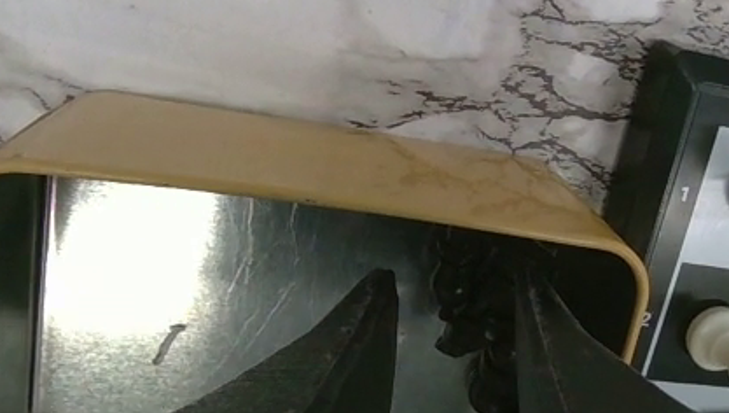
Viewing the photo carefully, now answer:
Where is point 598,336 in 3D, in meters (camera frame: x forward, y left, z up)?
(0.142, -0.045, -0.025)

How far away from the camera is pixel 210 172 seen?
12.2 centimetres

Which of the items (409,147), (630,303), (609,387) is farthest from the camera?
(409,147)

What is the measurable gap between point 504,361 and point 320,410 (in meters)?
0.094

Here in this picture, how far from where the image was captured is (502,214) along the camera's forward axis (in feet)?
0.421

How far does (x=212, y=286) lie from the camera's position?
0.178 metres

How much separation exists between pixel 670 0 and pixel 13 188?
13.8cm

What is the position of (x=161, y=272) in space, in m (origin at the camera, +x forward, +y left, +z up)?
(0.176, 0.043, -0.014)

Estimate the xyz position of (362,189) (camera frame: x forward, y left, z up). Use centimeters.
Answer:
(12.6, 0.0, 0.3)

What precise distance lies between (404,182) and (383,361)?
1.21 inches

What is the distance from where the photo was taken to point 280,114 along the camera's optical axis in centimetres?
16.7

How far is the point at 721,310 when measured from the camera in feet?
0.547

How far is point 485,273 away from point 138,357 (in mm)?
81

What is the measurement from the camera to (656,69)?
0.526 ft

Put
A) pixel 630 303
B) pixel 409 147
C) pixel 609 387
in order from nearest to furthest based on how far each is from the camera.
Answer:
1. pixel 609 387
2. pixel 630 303
3. pixel 409 147

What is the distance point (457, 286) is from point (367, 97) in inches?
1.80

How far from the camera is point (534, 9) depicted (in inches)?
6.36

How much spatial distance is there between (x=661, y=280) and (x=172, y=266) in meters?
0.110

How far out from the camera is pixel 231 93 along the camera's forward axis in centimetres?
16.6

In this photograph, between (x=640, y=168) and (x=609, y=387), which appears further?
(x=640, y=168)

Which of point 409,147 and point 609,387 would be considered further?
point 409,147

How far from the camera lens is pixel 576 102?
169 mm

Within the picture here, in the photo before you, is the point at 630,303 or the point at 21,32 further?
the point at 21,32
